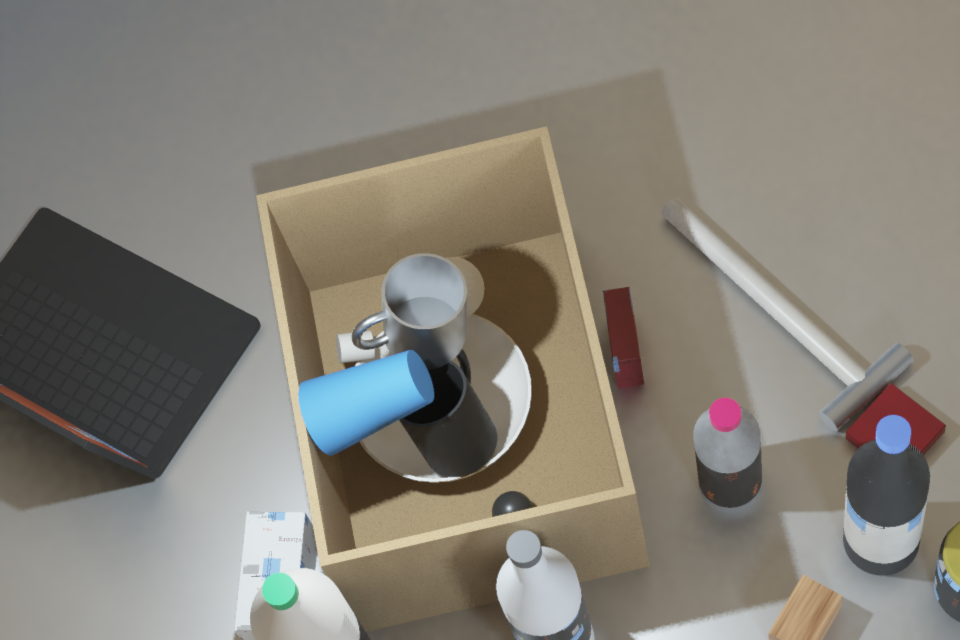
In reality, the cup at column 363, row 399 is 0.07 meters wide.
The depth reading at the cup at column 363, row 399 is 2.07 meters.
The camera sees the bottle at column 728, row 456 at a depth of 2.09 meters.
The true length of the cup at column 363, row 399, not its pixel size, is 0.13 meters.
